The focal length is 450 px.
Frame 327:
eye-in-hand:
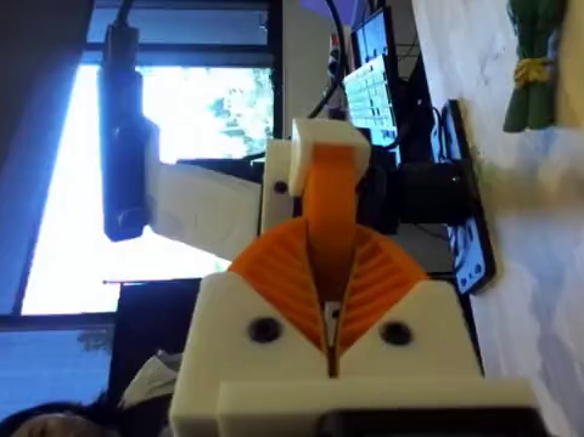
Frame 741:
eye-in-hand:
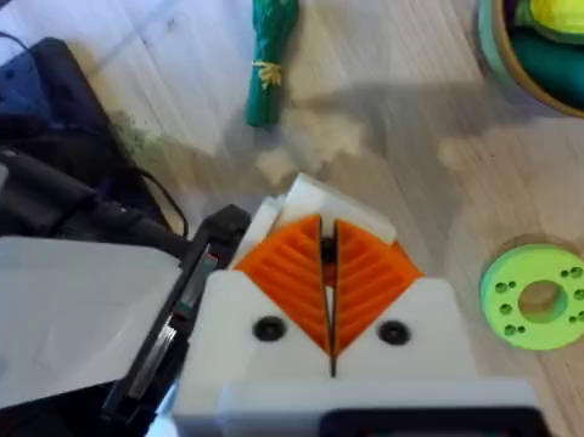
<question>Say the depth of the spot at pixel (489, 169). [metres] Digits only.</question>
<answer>0.34</answer>
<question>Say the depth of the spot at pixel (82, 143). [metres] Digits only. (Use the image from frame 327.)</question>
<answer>2.89</answer>
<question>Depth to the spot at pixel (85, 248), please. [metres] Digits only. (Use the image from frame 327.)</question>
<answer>2.68</answer>
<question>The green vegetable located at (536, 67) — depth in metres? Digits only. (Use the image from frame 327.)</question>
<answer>0.28</answer>
